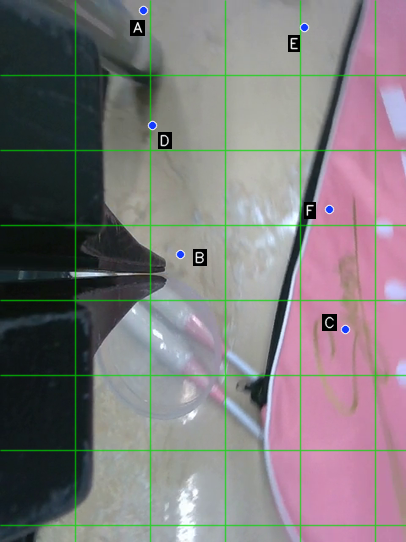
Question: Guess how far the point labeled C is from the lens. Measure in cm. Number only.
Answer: 25.6

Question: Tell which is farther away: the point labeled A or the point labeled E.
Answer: point labeled A

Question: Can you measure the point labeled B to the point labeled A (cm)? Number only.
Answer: 51.6

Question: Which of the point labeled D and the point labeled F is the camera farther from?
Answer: point labeled D

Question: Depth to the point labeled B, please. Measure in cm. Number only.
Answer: 35.9

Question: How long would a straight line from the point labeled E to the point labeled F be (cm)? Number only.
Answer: 33.6

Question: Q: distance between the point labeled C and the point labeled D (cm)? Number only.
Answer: 36.6

